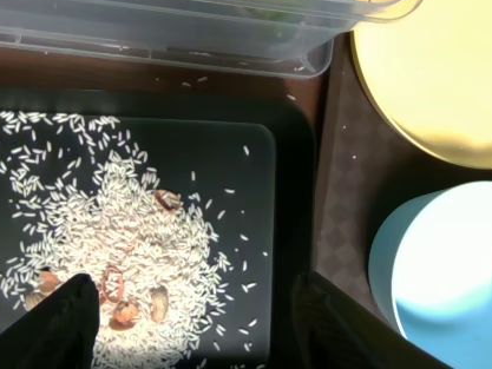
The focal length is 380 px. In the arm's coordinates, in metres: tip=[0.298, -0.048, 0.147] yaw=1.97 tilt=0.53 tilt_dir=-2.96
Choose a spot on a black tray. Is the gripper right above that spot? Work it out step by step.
Black tray: pixel (166, 119)
Spot straight below the gripper: (160, 223)
Error right in the image ≈ 0.002 m
Error up in the image ≈ 0.067 m
Image right, in the arm's axes = (cos(yaw), sin(yaw)) = (cos(1.97), sin(1.97)) = (-0.389, 0.921)
Image up, in the arm's axes = (-sin(yaw), cos(yaw)) = (-0.921, -0.389)
Move = error right × image right + error up × image up = 0.002 × (-0.389, 0.921) + 0.067 × (-0.921, -0.389) = (-0.062, -0.024) m
New position = tip + move = (0.298, -0.048) + (-0.062, -0.024) = (0.236, -0.072) m
Distance to move = √((-0.062)² + (-0.024)²) = 0.066 m
Lined up (within 0.02 m)? 0.066 ≥ 0.02, so no
